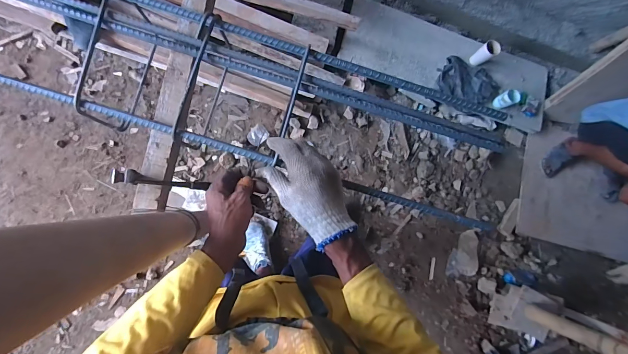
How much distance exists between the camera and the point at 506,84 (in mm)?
1882

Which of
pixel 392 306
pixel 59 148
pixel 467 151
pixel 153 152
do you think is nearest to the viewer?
pixel 392 306

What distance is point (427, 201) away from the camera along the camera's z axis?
168.8cm

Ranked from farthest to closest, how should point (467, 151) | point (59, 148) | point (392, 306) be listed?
1. point (467, 151)
2. point (59, 148)
3. point (392, 306)

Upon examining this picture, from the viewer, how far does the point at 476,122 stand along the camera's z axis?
70.72 inches

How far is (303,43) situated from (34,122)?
4.241ft

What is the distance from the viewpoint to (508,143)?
1877 millimetres

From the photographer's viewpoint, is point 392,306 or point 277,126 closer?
point 392,306

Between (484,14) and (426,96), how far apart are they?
572mm

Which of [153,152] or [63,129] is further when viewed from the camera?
[63,129]

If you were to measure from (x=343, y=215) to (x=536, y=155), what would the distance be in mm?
1831

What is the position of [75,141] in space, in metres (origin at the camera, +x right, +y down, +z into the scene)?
(-1.101, -0.163, 1.497)

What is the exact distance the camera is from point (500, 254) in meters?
1.802

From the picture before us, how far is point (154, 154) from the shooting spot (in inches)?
19.99

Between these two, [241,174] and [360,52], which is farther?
[360,52]

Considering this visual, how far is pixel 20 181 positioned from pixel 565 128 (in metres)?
2.972

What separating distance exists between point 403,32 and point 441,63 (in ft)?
0.872

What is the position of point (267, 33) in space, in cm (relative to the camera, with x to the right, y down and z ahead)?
(-20.8, -63.7, 143.9)

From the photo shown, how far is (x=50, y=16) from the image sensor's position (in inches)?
53.98

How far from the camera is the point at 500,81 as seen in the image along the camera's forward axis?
1.895m

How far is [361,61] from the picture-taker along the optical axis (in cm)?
158.5

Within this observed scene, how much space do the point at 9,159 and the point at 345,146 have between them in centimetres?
156.3

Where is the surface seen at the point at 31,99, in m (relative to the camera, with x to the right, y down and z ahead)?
(-1.297, -0.356, 1.486)
